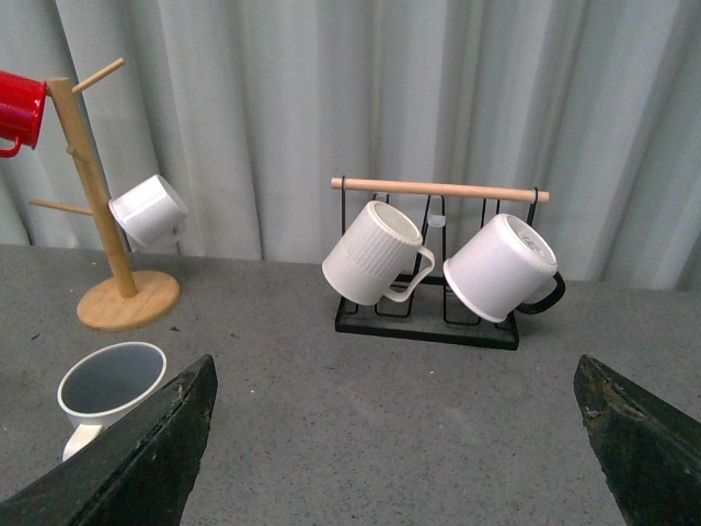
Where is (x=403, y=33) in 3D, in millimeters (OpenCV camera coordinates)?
(64, -286, 528)

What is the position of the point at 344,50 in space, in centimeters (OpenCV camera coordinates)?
(-0.8, -26.6, 53.2)

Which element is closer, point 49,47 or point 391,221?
point 391,221

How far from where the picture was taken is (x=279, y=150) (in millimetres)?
615

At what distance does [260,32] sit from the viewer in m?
0.54

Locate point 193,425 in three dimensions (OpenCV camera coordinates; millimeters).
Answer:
(-31, 31, 86)

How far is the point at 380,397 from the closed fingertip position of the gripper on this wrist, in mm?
376

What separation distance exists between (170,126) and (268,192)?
165 mm

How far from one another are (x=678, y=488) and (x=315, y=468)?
35.7 centimetres

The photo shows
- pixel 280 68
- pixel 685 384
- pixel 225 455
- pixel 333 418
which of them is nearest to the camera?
pixel 225 455

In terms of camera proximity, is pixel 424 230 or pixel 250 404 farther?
pixel 424 230

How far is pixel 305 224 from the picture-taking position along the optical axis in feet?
2.19

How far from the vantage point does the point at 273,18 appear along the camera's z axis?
0.52 m

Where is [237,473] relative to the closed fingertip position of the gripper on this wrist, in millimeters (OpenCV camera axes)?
(-109, 160, 283)

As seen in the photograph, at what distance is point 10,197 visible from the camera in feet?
2.34

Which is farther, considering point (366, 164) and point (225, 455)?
point (366, 164)

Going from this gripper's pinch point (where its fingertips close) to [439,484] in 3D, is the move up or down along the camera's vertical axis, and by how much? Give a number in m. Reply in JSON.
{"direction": "down", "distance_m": 0.165}

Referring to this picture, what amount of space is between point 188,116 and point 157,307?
0.26 meters

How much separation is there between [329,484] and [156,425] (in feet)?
1.12

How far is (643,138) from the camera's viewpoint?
1.834 feet

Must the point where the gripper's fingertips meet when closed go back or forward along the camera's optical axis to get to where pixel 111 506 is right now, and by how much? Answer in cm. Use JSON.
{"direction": "back", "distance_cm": 3.8}

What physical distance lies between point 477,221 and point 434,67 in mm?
200

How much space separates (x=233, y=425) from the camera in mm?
427

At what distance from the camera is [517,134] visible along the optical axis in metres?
0.57

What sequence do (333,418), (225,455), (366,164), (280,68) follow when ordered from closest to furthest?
1. (225,455)
2. (333,418)
3. (280,68)
4. (366,164)

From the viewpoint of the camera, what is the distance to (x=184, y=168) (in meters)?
0.65

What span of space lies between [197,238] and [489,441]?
0.52 m
